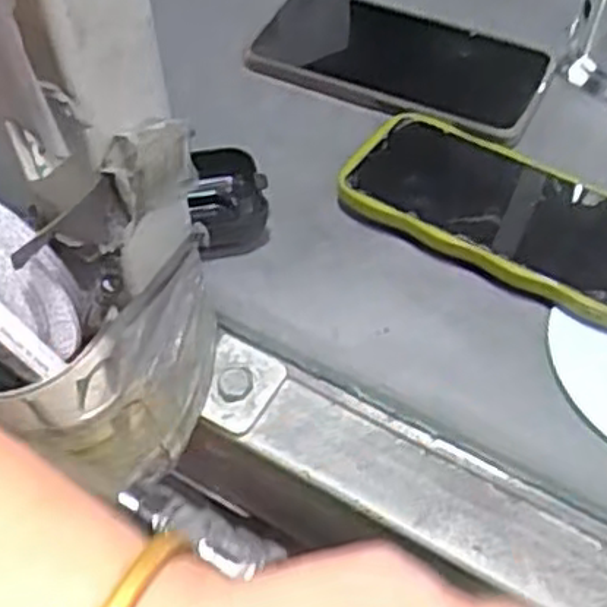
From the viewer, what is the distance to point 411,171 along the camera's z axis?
47.1 centimetres

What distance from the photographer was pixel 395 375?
0.410 m

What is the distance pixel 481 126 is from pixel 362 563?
338mm

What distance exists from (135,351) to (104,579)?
0.555 ft

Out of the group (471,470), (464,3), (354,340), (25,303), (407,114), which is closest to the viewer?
(25,303)

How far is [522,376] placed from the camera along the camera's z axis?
411 mm

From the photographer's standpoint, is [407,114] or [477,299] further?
[407,114]

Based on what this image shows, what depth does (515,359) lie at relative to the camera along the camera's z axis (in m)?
0.415

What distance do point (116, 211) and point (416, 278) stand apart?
18.6 cm

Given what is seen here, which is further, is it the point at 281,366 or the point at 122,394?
the point at 281,366

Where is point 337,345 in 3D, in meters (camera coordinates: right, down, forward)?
(0.016, 0.020, 0.417)

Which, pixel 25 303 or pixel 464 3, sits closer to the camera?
pixel 25 303

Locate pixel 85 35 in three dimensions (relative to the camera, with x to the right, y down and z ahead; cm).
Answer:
(-6.0, -7.4, 24.7)

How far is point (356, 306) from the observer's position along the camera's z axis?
16.89 inches

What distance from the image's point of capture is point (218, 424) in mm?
390

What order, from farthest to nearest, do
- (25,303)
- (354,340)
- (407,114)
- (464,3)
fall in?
(464,3) > (407,114) > (354,340) > (25,303)

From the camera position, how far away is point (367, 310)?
0.427 m

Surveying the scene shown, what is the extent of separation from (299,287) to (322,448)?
89 millimetres

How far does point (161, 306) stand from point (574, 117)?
28.8 centimetres

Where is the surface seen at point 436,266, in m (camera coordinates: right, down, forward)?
(0.065, -0.018, 0.443)

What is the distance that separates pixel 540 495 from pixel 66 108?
24.3cm

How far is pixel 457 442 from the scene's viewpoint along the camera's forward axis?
390 mm

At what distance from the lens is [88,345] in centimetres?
32.6
